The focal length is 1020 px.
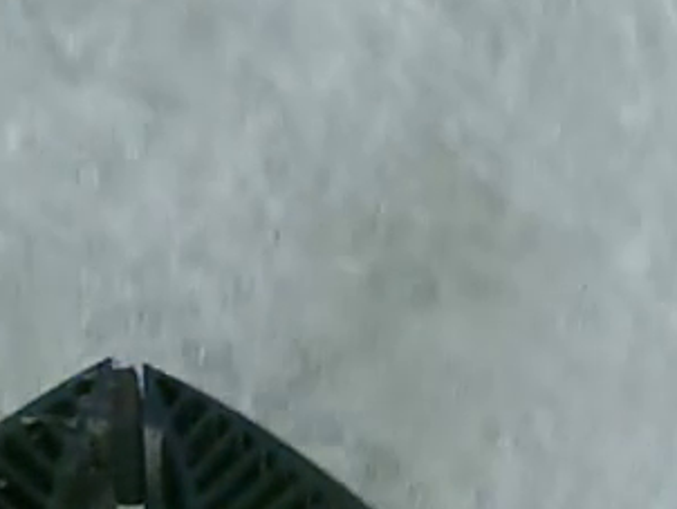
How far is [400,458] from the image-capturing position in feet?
1.161

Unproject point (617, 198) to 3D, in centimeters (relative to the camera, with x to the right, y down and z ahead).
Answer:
(9.9, -2.0, 38.2)

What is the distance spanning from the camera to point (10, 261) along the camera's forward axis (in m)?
0.281

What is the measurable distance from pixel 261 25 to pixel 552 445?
0.615 ft

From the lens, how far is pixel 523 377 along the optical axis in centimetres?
37.4

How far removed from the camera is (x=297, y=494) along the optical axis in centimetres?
10.9

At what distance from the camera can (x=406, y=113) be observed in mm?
336

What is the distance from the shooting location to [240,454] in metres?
0.116

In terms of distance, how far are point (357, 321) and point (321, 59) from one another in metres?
0.086

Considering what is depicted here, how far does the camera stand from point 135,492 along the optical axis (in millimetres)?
124

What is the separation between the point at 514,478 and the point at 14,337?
19.0cm

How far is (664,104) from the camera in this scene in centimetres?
38.6

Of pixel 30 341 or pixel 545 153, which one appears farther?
pixel 545 153

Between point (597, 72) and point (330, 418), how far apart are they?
15.2 cm

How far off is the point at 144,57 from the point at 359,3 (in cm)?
7.3

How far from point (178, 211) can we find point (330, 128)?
0.186 ft

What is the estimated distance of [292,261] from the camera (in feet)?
1.063

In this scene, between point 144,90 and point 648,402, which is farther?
point 648,402

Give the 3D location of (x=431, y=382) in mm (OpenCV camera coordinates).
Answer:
(31, 44, 356)

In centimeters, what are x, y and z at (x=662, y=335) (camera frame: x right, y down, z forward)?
(12.0, 3.0, 40.2)

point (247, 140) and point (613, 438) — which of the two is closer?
point (247, 140)
